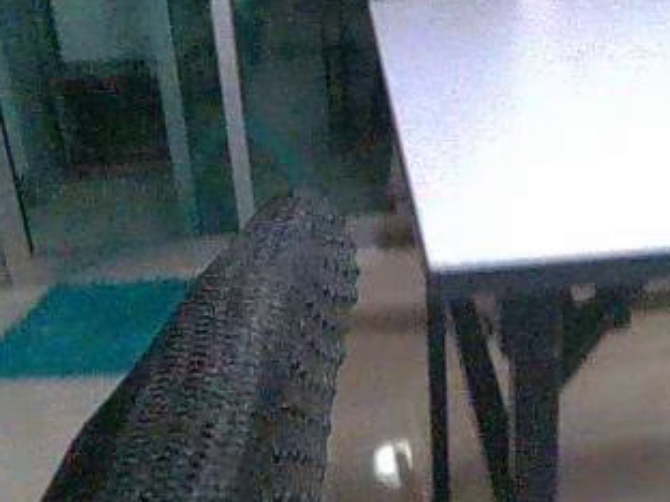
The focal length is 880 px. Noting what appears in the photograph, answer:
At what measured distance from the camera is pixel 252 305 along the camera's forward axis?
79mm

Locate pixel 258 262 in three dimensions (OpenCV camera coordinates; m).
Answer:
(-0.007, 0.001, 0.085)

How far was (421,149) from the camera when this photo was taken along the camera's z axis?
555 millimetres

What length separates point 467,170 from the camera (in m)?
0.517

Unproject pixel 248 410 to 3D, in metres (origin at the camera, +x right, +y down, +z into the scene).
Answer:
(-0.006, 0.012, 0.071)

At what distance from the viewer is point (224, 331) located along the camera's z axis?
0.076 meters

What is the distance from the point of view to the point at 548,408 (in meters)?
0.513

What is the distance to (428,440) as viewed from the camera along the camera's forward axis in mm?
1333

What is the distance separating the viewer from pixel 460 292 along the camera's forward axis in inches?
16.86

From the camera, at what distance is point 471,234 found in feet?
1.429

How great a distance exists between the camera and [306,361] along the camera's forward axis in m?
0.084
